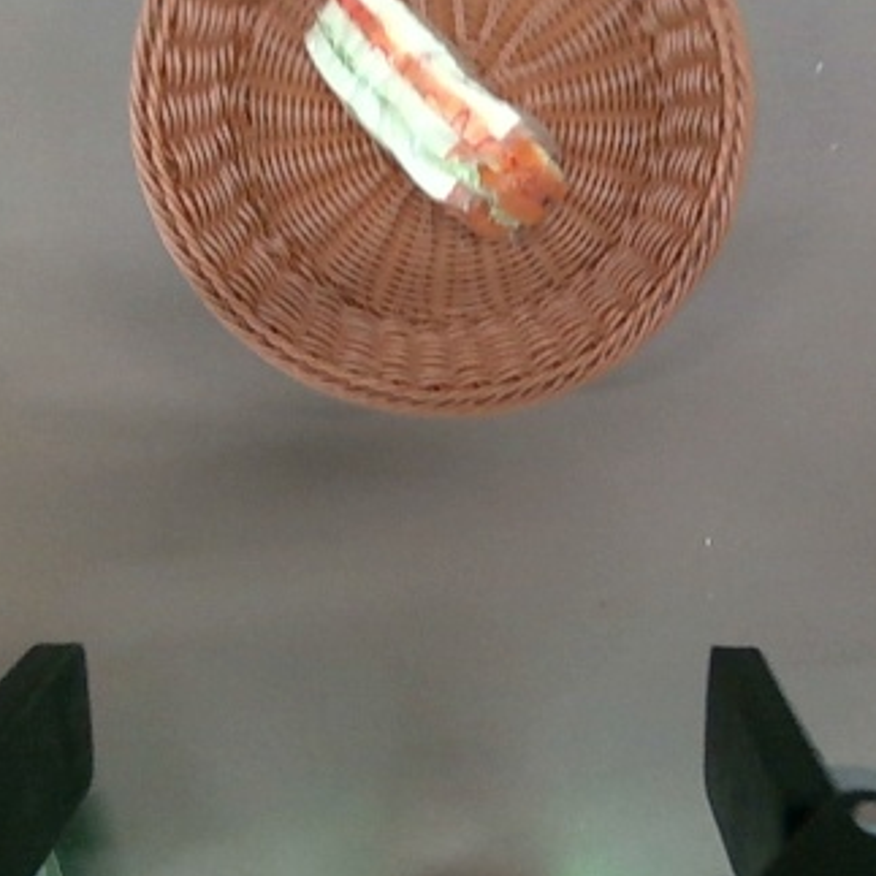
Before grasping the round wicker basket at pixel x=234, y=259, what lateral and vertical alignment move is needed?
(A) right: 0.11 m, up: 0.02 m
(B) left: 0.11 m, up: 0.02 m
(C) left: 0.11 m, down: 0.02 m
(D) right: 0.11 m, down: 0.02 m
B

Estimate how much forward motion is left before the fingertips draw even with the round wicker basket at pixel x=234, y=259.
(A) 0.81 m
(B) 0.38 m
B

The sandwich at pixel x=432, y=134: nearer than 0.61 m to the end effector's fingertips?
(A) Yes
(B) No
A

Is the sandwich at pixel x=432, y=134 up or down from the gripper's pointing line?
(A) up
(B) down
A

